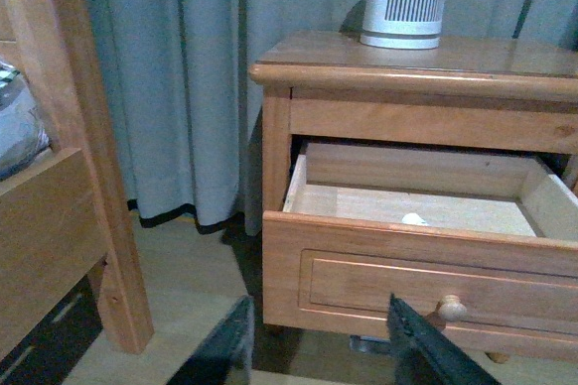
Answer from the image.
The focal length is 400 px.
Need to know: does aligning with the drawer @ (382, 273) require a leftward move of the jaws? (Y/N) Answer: N
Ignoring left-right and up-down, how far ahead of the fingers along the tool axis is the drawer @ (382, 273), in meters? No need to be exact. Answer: Around 0.23 m
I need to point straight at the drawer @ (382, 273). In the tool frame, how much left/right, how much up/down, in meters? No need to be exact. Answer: Right by 0.09 m, then down by 0.16 m
